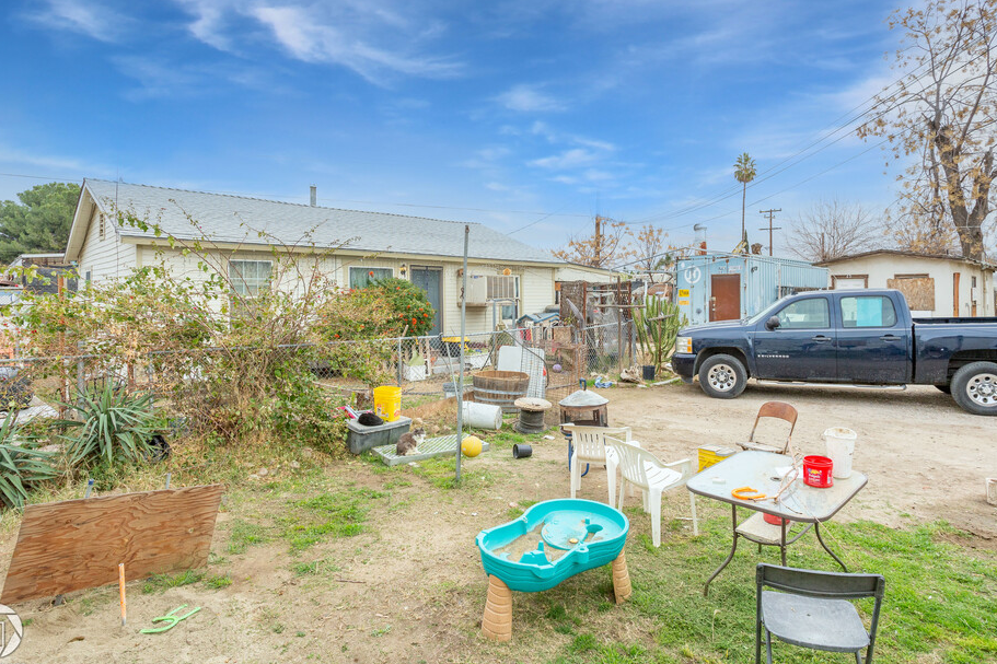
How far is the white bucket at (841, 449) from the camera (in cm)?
343.2
